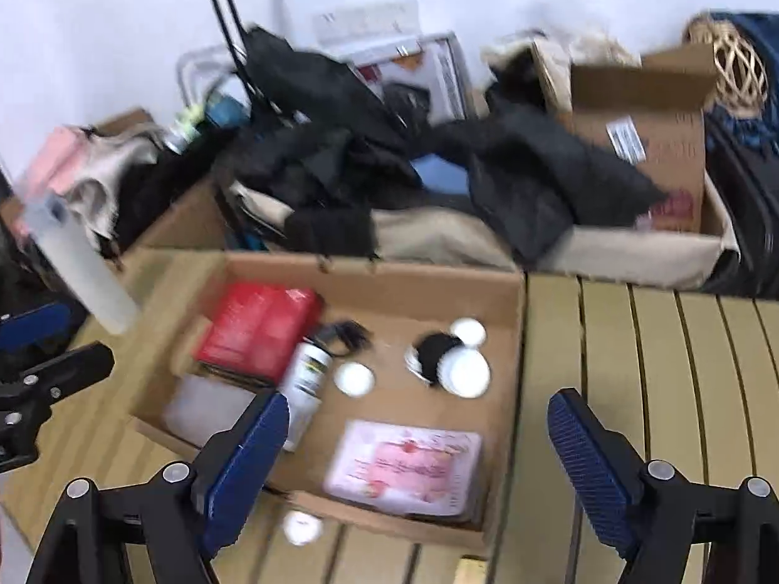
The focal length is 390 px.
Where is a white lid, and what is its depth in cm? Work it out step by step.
Pixel: (464, 373)
Edge pixels: (438, 373), (490, 373)
Apparent size = 490 − 438 = 52 px
Physical size ≈ 4.4 cm
Depth = focal length × physical size / apparent size = 390 × 4.4 / 52 = 33.0 cm
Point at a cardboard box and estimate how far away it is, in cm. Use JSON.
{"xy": [402, 302], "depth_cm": 37.0}
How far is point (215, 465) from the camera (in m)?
0.072
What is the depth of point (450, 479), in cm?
25.1
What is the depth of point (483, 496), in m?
0.251
